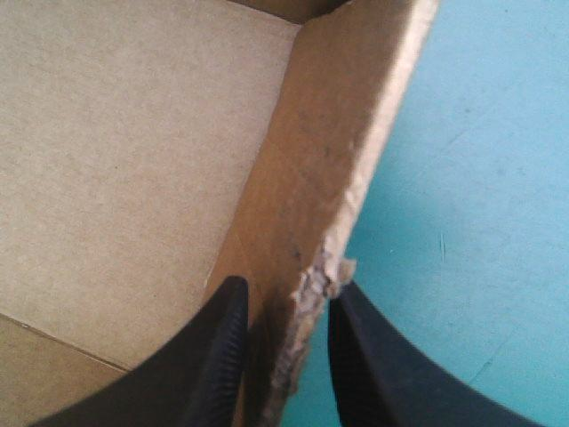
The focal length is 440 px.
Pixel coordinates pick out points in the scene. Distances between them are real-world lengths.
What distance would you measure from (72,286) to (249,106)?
0.12 m

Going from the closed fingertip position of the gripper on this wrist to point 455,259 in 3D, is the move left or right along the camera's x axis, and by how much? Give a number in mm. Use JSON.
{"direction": "right", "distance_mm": 71}

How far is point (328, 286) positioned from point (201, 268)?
0.360ft

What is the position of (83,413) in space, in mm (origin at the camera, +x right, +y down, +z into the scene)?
(-27, 30, 60)

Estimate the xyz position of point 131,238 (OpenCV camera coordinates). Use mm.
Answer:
(-69, 21, 201)

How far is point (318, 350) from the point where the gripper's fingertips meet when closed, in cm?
8.9

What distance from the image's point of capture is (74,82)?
0.644 feet

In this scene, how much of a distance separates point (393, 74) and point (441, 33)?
9.7cm

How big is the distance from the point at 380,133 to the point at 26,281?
192mm

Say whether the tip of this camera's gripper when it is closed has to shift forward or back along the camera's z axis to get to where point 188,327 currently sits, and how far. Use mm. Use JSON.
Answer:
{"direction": "back", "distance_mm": 32}

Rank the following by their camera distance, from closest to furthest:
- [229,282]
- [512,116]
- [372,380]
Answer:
[372,380], [229,282], [512,116]

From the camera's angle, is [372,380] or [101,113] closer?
[372,380]

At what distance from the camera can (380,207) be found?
0.19m

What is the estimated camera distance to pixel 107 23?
0.627 feet

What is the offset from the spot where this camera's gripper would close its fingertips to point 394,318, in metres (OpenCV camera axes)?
(0.047, 0.023, 0.070)

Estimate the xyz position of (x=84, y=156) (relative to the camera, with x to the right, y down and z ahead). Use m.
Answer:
(-0.090, -0.017, 0.200)

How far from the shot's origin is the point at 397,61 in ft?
0.31

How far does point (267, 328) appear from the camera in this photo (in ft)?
0.37

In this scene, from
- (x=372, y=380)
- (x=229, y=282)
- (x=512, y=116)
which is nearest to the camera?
(x=372, y=380)

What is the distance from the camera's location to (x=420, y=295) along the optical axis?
0.623 feet

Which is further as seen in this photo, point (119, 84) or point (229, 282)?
point (119, 84)

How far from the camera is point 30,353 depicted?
0.649 feet

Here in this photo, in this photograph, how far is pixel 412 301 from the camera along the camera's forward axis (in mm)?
191

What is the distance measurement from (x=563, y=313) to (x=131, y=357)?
0.19 meters

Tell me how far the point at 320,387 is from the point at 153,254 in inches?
3.82

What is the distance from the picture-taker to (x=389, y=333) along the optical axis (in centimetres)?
9.0

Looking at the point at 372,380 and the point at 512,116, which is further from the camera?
the point at 512,116
